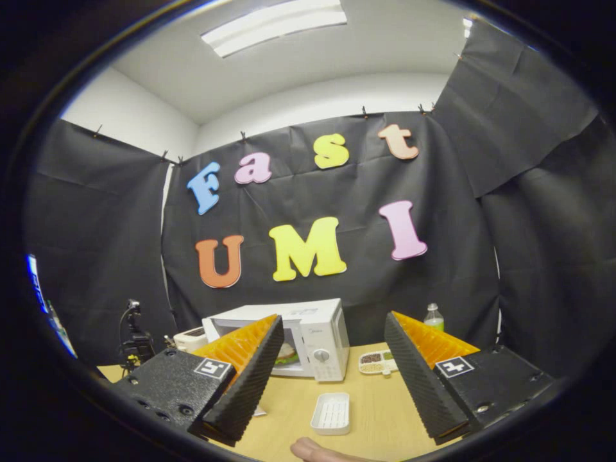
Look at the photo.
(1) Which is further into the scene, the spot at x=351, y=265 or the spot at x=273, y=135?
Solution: Of the spot at x=351, y=265 and the spot at x=273, y=135, the one with the larger depth is the spot at x=273, y=135.
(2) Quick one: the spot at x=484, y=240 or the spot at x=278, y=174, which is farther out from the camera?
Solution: Given the spot at x=278, y=174 and the spot at x=484, y=240, the farther one from the lens is the spot at x=278, y=174.
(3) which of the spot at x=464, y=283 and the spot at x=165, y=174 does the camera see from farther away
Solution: Comparing the spot at x=165, y=174 and the spot at x=464, y=283, the more distant object is the spot at x=165, y=174.
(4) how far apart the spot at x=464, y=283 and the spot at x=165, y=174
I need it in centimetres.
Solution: The distance separating the spot at x=464, y=283 and the spot at x=165, y=174 is roughly 195.3 centimeters.
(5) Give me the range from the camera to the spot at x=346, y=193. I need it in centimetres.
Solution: In camera coordinates, the spot at x=346, y=193 has a depth of 100.1 centimeters.
